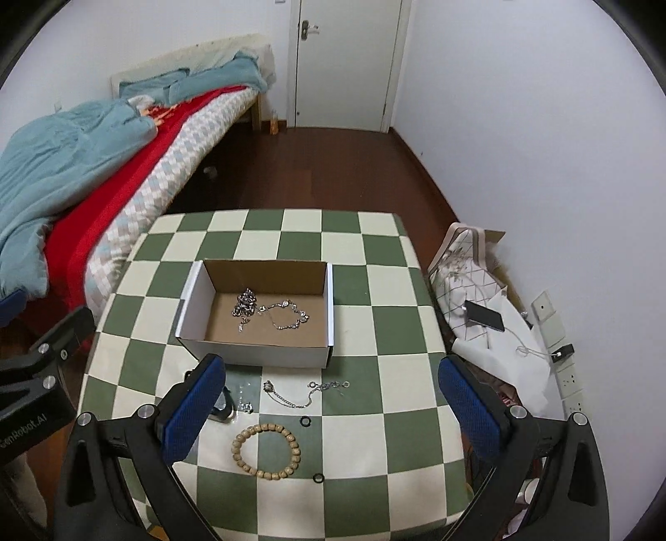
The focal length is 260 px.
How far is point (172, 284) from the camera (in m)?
0.366
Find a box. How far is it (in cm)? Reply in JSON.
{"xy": [254, 354], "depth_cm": 27.2}
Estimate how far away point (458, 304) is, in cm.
68.1
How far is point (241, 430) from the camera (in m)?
0.252
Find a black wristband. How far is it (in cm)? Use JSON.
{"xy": [223, 410], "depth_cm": 25.3}
